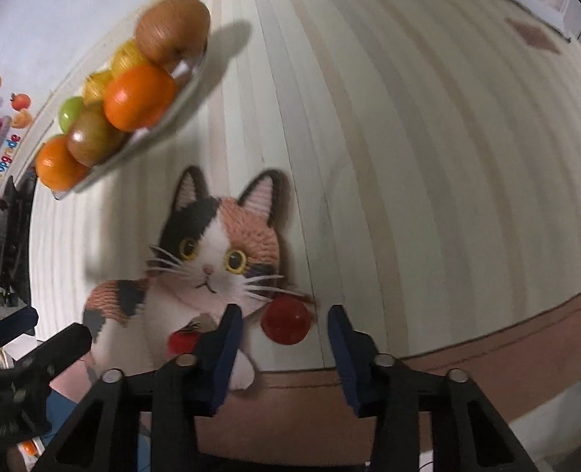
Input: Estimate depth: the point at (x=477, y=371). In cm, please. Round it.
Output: roughly 11 cm
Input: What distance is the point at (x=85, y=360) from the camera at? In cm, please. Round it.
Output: roughly 20 cm
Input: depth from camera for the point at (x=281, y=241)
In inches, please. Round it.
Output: roughly 6 in
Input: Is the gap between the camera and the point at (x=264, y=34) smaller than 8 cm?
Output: no
